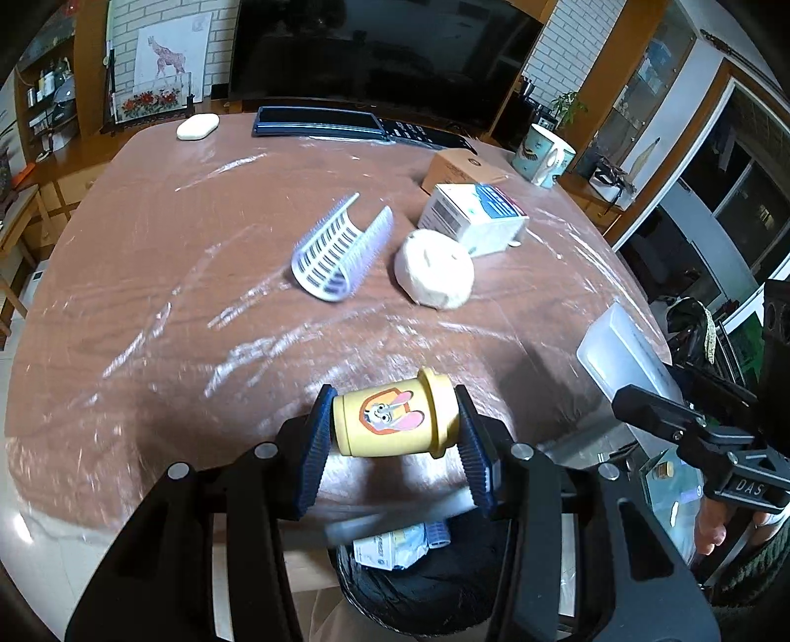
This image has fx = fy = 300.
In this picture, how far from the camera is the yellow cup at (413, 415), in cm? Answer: 9.6 cm from the camera.
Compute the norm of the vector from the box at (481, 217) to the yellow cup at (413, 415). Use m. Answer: Roughly 0.159 m.
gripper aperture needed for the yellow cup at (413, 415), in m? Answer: Approximately 0.026 m.
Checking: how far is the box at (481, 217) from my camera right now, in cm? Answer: Depth: 20.1 cm.
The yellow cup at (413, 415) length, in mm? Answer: around 43 mm
